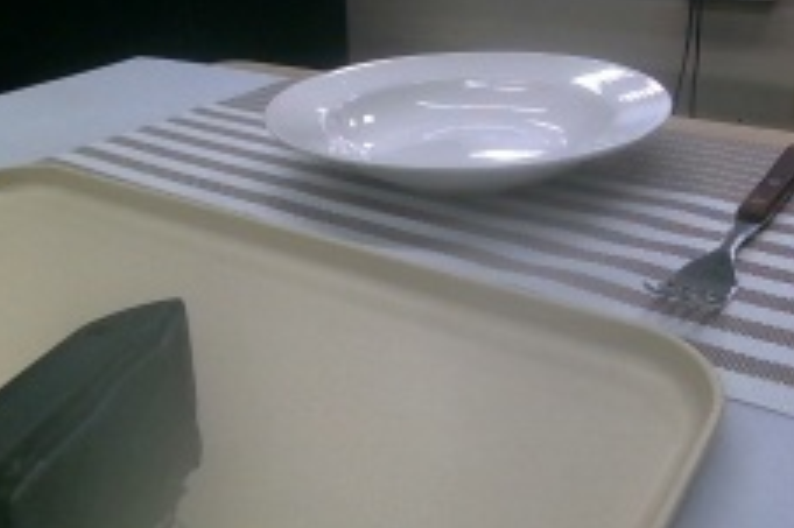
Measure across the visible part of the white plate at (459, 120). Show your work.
Real size ≈ 19.3 cm
Edge pixels: (267, 122), (662, 122)
Apparent size = 662 - 267 = 395 px
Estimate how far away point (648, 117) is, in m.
0.372
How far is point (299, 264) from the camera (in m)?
0.307
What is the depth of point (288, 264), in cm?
30.8
